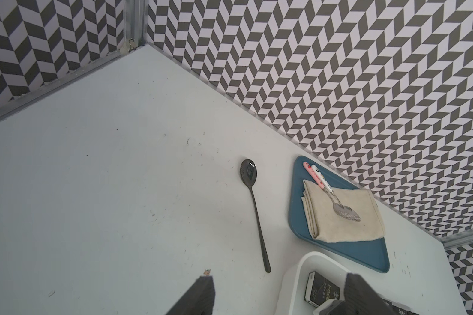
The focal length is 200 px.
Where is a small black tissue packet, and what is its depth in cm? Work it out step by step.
Position in the image: (321, 291)
Endpoints: (313, 305), (328, 280)
Apparent span = sqrt((328 - 313)**2 + (305 - 280)**2) = 29 px
Real span ~ 5.1 cm
Distance = focal length * real span / apparent span = 200 * 5.1 / 29 = 35.2 cm
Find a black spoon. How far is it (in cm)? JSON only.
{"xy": [247, 166], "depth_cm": 44.1}
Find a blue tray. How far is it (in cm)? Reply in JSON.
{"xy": [367, 253], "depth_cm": 51.2}
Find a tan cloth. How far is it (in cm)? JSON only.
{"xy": [331, 228], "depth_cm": 46.4}
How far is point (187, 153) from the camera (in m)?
0.396
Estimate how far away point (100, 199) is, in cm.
28.7
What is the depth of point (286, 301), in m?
0.314
